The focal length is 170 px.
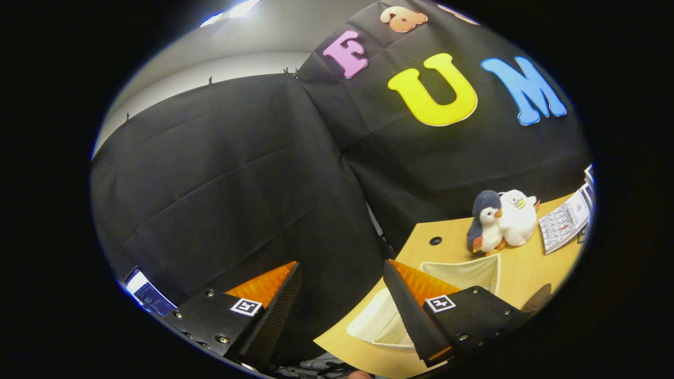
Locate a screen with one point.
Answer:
(150,297)

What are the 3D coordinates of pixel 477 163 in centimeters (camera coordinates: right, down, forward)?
(50.7, -14.0, 48.6)

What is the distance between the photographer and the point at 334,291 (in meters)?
0.80

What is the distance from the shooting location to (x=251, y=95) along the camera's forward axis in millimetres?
637

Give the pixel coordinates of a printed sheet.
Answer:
(566, 221)

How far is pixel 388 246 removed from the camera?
110.6cm

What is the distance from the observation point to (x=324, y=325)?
0.72 meters

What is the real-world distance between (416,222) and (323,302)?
706 millimetres

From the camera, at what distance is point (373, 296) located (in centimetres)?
51.3

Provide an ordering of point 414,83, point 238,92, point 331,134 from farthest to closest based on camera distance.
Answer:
point 331,134
point 238,92
point 414,83

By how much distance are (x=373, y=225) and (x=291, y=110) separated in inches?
34.29

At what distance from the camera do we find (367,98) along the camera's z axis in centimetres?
66.0

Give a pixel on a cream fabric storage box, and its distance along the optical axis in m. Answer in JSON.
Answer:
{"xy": [474, 273], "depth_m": 0.251}

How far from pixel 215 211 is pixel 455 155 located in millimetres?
945

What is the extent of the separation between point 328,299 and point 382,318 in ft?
1.79

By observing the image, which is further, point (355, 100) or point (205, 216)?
point (355, 100)

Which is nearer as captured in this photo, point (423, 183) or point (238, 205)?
point (238, 205)

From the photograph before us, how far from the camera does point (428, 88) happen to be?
1.498ft

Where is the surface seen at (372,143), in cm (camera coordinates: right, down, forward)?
(14.9, -28.9, 79.1)

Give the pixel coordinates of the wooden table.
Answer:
[526, 263]

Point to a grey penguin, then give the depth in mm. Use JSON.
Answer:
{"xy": [484, 221], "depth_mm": 343}

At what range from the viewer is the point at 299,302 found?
0.69 meters
